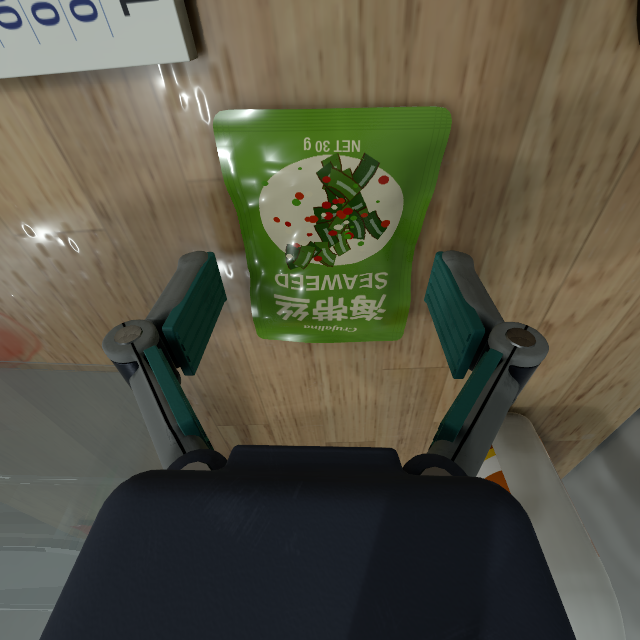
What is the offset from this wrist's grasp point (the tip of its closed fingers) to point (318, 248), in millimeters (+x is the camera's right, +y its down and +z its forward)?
(-2, -13, 0)

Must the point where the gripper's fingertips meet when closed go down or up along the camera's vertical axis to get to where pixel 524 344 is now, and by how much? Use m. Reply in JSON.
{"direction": "down", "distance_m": 0.023}

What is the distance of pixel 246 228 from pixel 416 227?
7.0cm

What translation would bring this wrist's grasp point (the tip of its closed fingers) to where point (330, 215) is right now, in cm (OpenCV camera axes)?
(0.2, -2.4, -1.0)

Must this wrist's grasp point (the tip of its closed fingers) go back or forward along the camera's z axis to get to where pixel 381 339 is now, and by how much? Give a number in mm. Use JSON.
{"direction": "forward", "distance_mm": 49}

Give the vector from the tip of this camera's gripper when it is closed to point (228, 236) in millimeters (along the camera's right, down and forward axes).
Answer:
(-42, -21, 10)

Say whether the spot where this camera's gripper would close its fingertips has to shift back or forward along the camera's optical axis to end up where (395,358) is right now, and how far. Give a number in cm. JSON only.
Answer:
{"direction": "forward", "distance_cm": 6.6}

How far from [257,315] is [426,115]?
0.370ft

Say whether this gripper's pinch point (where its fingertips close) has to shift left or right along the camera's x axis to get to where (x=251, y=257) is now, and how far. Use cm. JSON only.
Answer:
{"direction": "left", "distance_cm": 3.2}

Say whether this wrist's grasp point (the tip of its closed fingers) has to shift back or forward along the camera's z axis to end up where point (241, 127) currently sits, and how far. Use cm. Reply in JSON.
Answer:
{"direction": "back", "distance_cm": 2.3}

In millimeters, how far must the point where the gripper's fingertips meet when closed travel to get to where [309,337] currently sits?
54

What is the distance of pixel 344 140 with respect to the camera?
0.113 metres

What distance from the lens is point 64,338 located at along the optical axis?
0.629 feet

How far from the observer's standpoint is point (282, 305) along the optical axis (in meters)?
0.159

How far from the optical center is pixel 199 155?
12.3cm

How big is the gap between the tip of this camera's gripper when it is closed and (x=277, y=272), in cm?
2.4

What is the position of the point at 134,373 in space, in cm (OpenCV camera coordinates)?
(-5.4, 1.6, 9.6)

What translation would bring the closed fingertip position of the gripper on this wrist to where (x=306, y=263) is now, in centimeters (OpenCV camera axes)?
(-0.7, -0.8, 0.6)

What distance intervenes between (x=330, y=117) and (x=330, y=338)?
0.347 ft

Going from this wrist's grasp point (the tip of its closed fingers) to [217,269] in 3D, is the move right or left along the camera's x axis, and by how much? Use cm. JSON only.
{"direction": "left", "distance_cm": 4.3}
